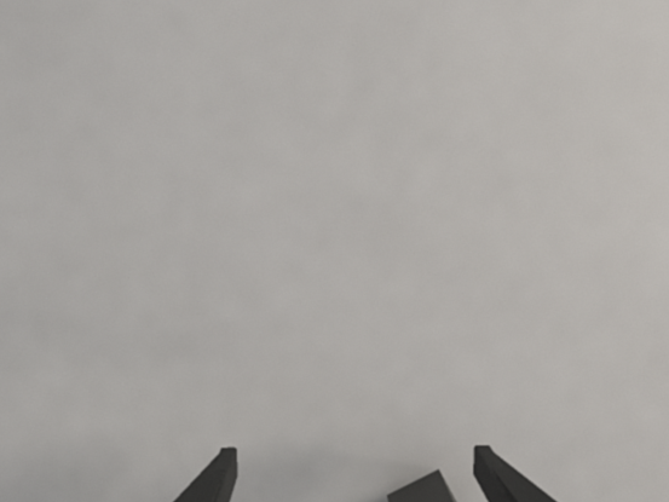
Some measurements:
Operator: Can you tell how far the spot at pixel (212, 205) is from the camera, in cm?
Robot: Around 18.3 centimeters
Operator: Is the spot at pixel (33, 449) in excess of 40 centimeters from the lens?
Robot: No
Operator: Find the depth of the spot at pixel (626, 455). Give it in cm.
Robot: Around 19.9 centimeters
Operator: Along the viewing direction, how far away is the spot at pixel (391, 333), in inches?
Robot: Around 7.5 inches
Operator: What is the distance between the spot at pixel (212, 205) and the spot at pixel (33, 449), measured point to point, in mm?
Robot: Around 136 millimeters
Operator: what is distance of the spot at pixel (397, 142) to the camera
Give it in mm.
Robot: Around 182 millimeters
